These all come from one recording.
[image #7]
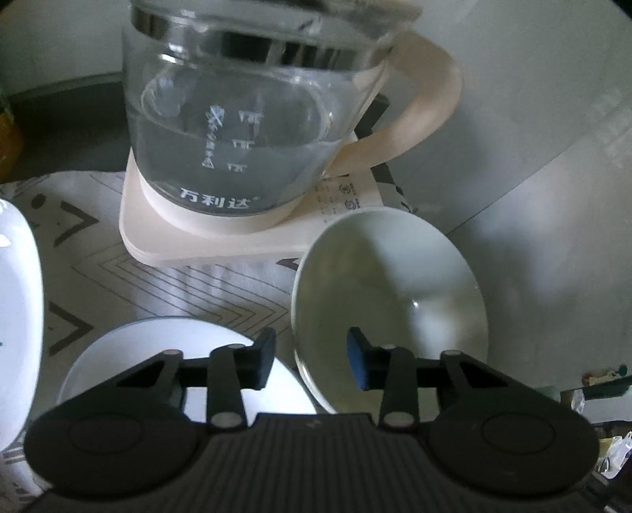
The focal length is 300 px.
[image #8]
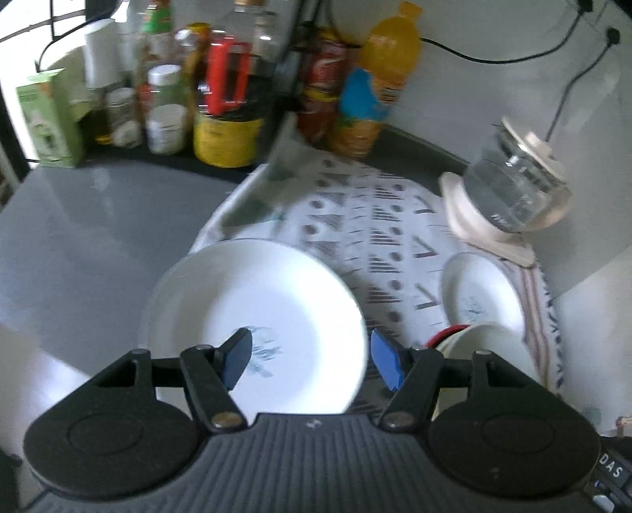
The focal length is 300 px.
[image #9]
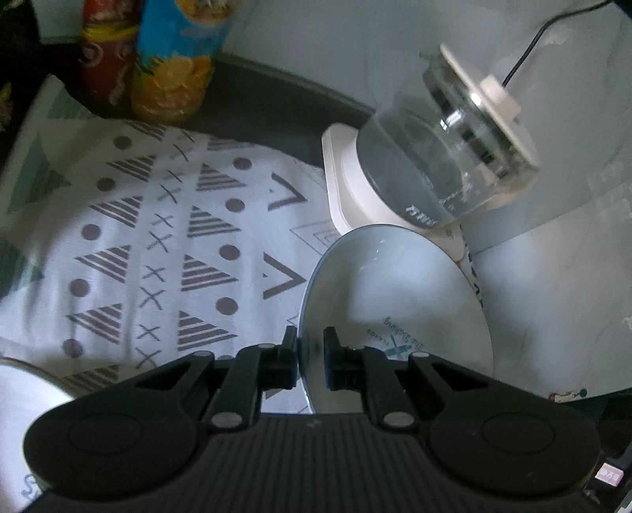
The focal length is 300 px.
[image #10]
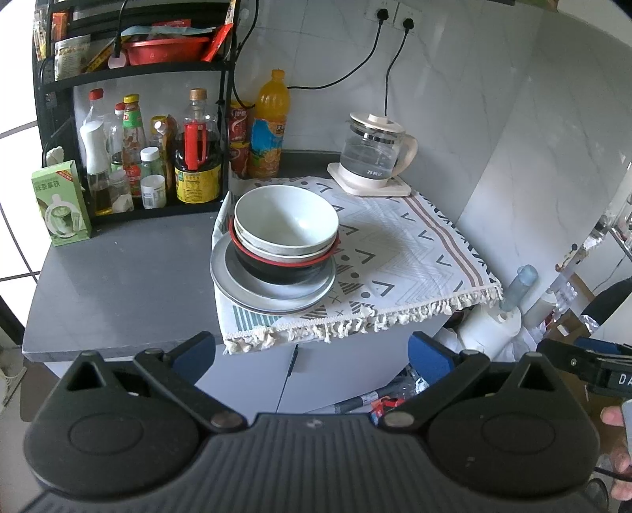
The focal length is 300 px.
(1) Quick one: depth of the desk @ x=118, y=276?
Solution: About 42.5 centimetres.
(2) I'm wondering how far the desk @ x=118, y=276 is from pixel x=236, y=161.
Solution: Roughly 39.3 centimetres in a straight line.
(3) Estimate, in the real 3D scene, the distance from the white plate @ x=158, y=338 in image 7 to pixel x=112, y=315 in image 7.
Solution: Roughly 4.8 centimetres.
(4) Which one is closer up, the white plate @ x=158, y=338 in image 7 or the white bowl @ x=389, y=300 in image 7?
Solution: The white plate sits closer.
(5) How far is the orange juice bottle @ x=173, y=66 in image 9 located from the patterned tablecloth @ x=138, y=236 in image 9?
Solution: Somewhere around 14.1 centimetres.
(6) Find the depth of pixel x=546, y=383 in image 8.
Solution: 34.7 centimetres.
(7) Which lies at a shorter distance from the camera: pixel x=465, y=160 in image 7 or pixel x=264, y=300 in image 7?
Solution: It looks like pixel x=264, y=300 in image 7 is nearer.
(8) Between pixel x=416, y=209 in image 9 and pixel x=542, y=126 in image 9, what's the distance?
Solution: About 35.2 centimetres apart.
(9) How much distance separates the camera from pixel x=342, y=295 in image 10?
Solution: Around 49.2 centimetres.
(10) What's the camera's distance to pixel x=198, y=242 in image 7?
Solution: Somewhere near 18.8 centimetres.
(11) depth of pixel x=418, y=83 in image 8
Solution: Approximately 40.2 centimetres.
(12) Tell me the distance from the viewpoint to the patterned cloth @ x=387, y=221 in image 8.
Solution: Approximately 41.6 centimetres.
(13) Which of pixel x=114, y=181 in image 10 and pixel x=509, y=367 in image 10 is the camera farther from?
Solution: Farther: pixel x=114, y=181 in image 10
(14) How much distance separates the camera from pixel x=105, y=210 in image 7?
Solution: 18.6 centimetres, roughly.
